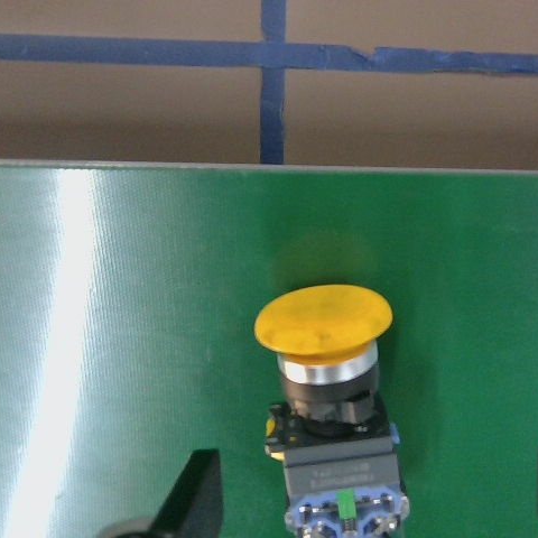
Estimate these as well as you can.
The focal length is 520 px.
**Question:** Lateral offset direction of the yellow button at x=318, y=324 relative to the TCP: left or right?
**Answer:** The yellow button at x=318, y=324? left.

**Question:** As viewed from the wrist camera, by how much is the yellow button at x=318, y=324 above or below the gripper's line?
**Answer:** Jog 1.7 inches up.

